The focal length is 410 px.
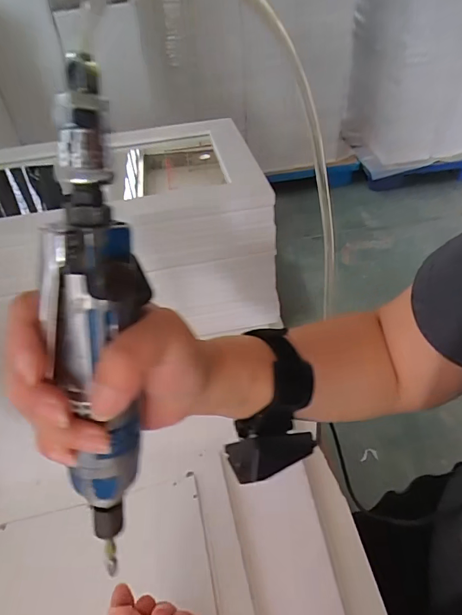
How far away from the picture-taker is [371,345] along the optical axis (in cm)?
35.2

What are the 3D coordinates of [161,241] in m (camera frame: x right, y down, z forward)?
(-0.077, -0.074, 0.459)

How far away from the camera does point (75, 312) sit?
180 mm

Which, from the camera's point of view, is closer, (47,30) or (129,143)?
(129,143)

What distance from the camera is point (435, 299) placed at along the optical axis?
299 mm

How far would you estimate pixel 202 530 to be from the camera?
370mm

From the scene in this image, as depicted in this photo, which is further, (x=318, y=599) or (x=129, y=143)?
(x=129, y=143)

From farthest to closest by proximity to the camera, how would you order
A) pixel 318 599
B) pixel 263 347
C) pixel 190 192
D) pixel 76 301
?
pixel 190 192
pixel 318 599
pixel 263 347
pixel 76 301

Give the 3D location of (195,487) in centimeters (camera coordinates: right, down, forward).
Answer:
(-3.4, 17.1, 39.1)

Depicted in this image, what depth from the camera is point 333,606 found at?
33.6cm

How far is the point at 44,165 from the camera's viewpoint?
56.6 centimetres

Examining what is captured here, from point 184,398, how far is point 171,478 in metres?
0.197

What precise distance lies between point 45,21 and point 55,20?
1.86 inches

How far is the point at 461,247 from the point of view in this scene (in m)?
0.304

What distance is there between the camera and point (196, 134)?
619 mm

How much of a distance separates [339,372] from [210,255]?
215 millimetres

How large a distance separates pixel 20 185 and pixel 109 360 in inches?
20.73

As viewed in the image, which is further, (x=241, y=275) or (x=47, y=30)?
(x=47, y=30)

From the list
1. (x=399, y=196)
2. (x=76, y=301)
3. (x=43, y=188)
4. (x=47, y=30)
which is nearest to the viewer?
(x=76, y=301)

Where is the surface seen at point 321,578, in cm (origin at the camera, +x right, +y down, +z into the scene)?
(7.8, 23.2, 35.2)

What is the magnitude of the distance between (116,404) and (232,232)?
31.7 centimetres

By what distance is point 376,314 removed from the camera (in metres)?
0.380

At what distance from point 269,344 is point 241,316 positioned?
0.256 meters
